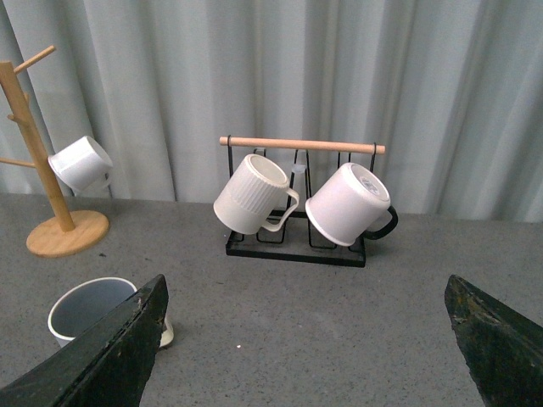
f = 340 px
vertical error from the gripper axis to the cup seen at column 86, row 306, wrist view = 20.9cm down
gripper advance needed to reach the cup seen at column 86, row 306 = 18.7cm
side shift to align with the cup seen at column 86, row 306 = 21.3cm left
